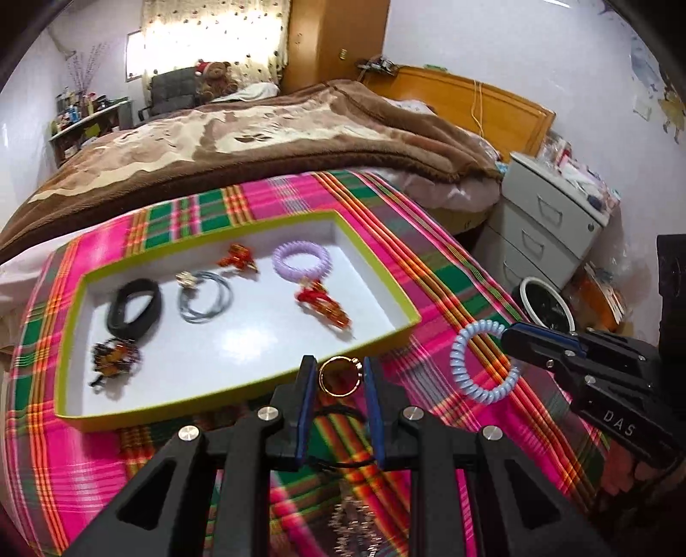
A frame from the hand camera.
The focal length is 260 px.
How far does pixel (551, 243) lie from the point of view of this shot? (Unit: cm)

64.5 centimeters

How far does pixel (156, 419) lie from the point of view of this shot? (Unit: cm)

12.8 centimeters

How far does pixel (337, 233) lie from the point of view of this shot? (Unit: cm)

26.9 centimeters

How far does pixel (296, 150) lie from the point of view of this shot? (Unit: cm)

49.4 centimeters

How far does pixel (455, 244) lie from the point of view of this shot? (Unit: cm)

30.8 centimeters

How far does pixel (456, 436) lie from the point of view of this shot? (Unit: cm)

7.0 centimeters

